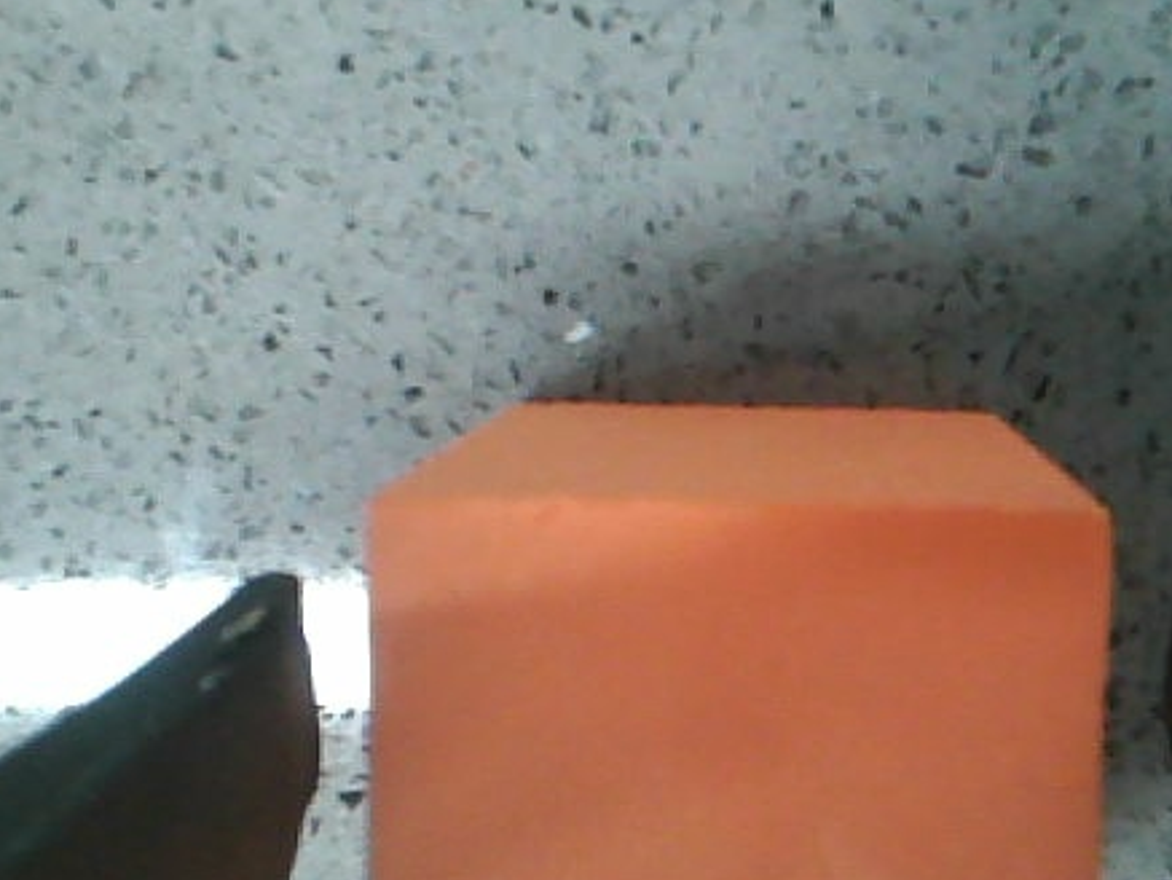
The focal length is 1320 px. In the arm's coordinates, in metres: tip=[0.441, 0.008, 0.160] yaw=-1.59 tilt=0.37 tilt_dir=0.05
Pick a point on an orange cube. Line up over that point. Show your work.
Orange cube: pixel (738, 682)
Where the gripper would land: (773, 664)
Error right in the image ≈ -0.003 m
Error up in the image ≈ 0.002 m
Image right, in the arm's axes = (cos(yaw), sin(yaw)) = (cos(-1.59), sin(-1.59)) = (-0.019, -1.000)
Image up, in the arm's axes = (-sin(yaw), cos(yaw)) = (1.000, -0.019)
Move = error right · image right + error up · image up = -0.003 · (-0.019, -1.000) + 0.002 · (1.000, -0.019) = (0.002, 0.003) m
Target = tip + move = (0.441, 0.008) + (0.002, 0.003) = (0.443, 0.011) m
Length of the move = √(0.002² + 0.003²) = 0.004 m
Already lined up (within 0.02 m)? 0.004 < 0.02, so yes
